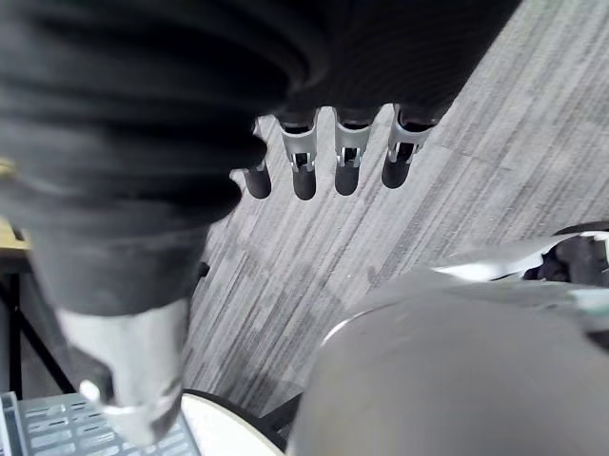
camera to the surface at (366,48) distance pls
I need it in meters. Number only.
0.064

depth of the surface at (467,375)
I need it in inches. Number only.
4.5

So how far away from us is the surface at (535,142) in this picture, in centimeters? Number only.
52.8

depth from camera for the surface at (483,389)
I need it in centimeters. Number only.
10.7

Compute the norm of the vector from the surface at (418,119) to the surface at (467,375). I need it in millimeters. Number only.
103

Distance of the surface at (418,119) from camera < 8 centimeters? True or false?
false

